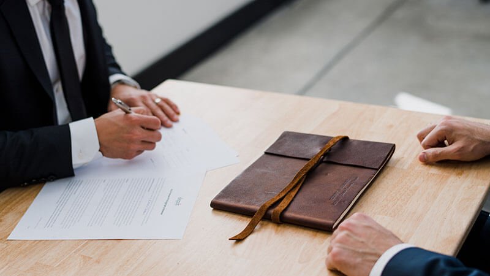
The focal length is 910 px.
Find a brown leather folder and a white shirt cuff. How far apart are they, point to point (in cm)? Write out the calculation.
Brown leather folder: at (317, 184), depth ≈ 141.0 cm
White shirt cuff: at (84, 141), depth ≈ 157.8 cm
Gap in the image plane ≈ 39.7 cm
Depth gap = 157.8 − 141.0 = 16.8 cm
Straight-line distance = √(gap in the image plane² + depth gap²) = √(39.7² + 16.8²) = 43.1 cm
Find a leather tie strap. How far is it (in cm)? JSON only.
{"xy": [286, 192], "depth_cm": 139.5}
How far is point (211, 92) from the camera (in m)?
1.83
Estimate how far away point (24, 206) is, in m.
1.49
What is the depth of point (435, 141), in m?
1.48
